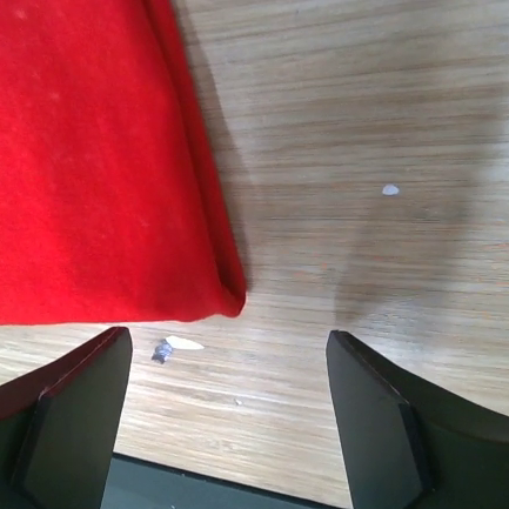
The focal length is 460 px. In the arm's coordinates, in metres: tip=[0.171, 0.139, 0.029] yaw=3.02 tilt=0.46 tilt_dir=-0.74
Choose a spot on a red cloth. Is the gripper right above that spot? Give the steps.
Red cloth: pixel (38, 185)
Where the gripper would land: (243, 309)
Offset right in the image ≈ -0.073 m
Offset up in the image ≈ 0.037 m
Image right, in the arm's axes = (cos(yaw), sin(yaw)) = (cos(3.02), sin(3.02)) = (-0.993, 0.121)
Image up, in the arm's axes = (-sin(yaw), cos(yaw)) = (-0.121, -0.993)
Move = offset right × image right + offset up × image up = -0.073 × (-0.993, 0.121) + 0.037 × (-0.121, -0.993) = (0.068, -0.046) m
Target = tip + move = (0.171, 0.139) + (0.068, -0.046) = (0.239, 0.093) m
Length of the move = √(0.068² + (-0.046)²) = 0.082 m
Lined up (within 0.02 m)? 0.082 ≥ 0.02, so no
